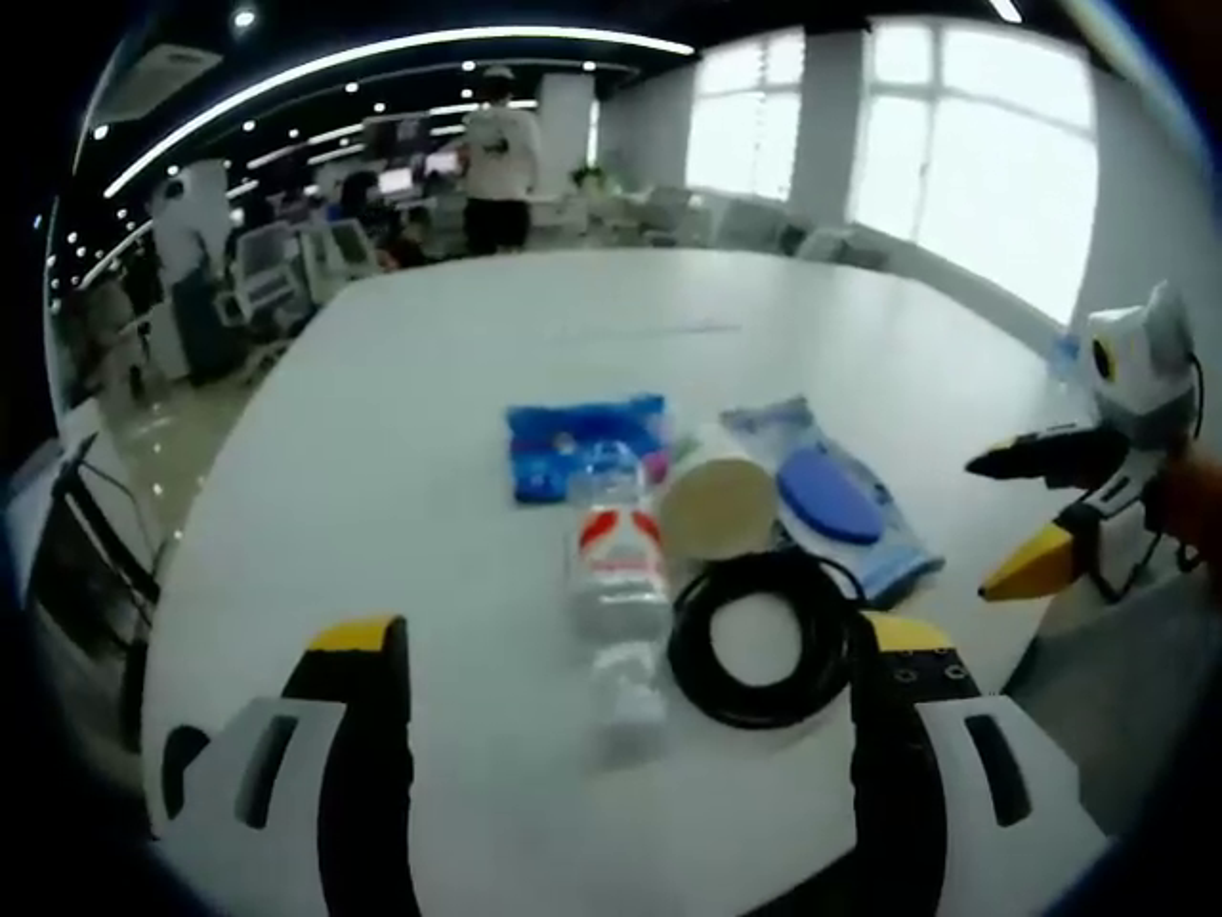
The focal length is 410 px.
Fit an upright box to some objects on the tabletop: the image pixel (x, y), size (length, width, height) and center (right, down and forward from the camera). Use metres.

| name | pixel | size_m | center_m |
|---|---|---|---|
| clear plastic bottle | [617, 579] | [0.114, 0.046, 0.055] | [-0.001, 0.051, 0.229] |

